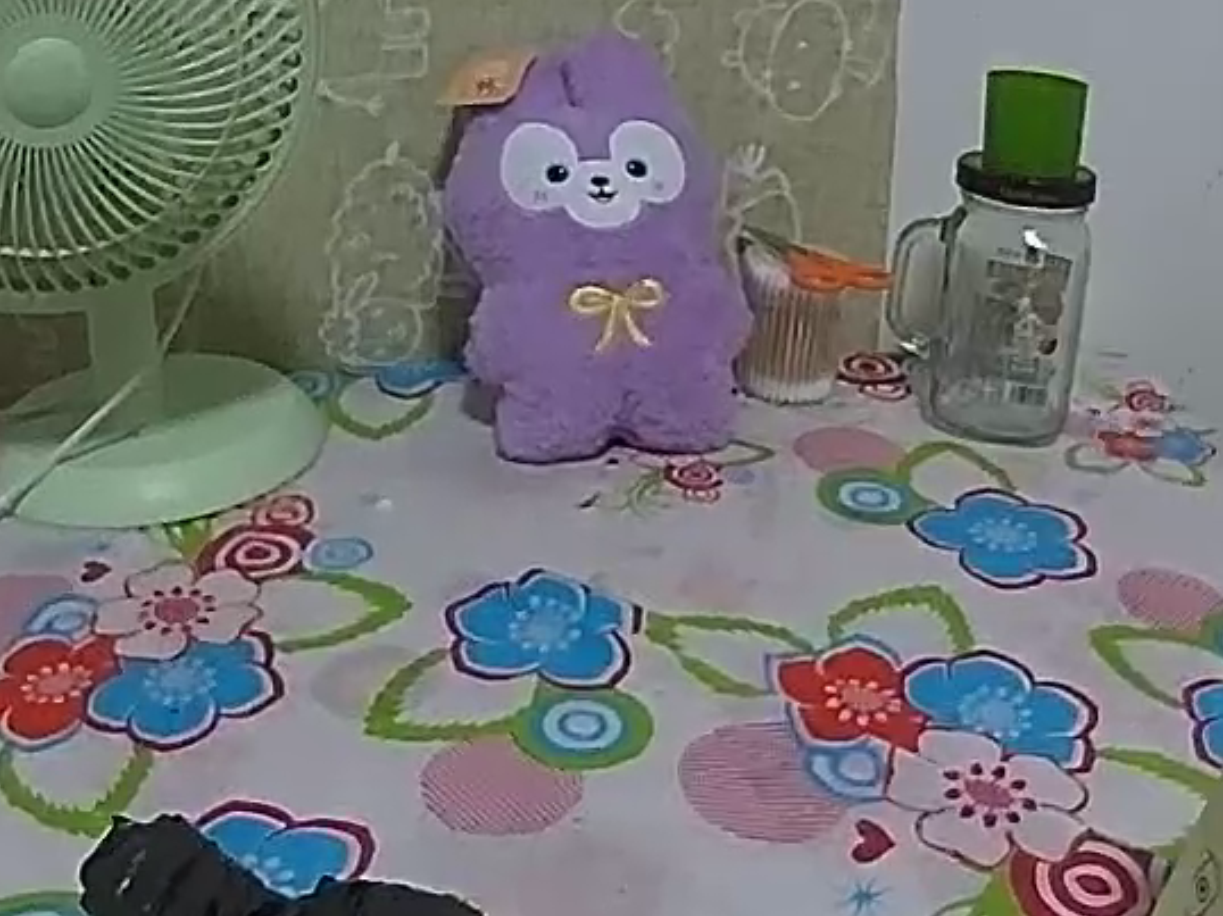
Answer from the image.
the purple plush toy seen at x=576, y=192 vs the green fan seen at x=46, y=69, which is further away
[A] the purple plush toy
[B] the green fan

A

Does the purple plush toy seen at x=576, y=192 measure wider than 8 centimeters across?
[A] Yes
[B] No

A

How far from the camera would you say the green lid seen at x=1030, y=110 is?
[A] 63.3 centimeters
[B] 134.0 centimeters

A

